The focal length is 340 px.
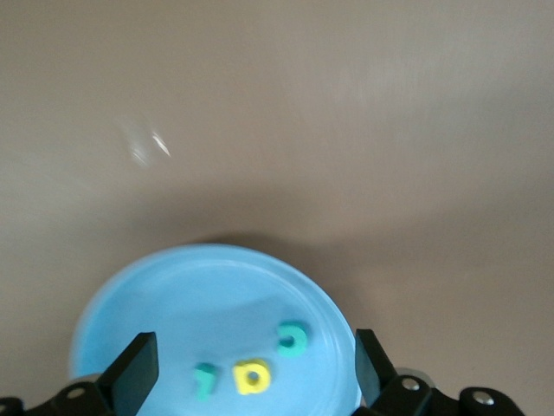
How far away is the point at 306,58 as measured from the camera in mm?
213

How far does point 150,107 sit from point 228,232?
0.098 meters

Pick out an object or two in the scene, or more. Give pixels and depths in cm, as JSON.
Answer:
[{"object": "blue plate", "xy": [174, 295], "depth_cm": 23.8}]

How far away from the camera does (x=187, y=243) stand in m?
0.236

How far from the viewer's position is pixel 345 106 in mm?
218

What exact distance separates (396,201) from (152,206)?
0.167 meters

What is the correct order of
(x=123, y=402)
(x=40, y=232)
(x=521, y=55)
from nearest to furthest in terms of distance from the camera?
(x=123, y=402), (x=521, y=55), (x=40, y=232)

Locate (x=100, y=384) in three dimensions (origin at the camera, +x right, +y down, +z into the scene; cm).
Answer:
(-6.0, 5.8, 11.1)

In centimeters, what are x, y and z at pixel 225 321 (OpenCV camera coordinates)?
(-3.9, 7.9, 24.2)

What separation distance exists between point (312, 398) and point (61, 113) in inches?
10.44

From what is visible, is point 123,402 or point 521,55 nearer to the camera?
point 123,402

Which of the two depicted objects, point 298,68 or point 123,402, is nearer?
point 123,402

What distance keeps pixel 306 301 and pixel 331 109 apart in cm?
13.1

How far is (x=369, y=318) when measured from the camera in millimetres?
245

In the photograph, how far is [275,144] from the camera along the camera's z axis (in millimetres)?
223

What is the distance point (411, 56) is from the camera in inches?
8.37

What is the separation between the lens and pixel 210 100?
0.218m

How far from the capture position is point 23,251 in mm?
238
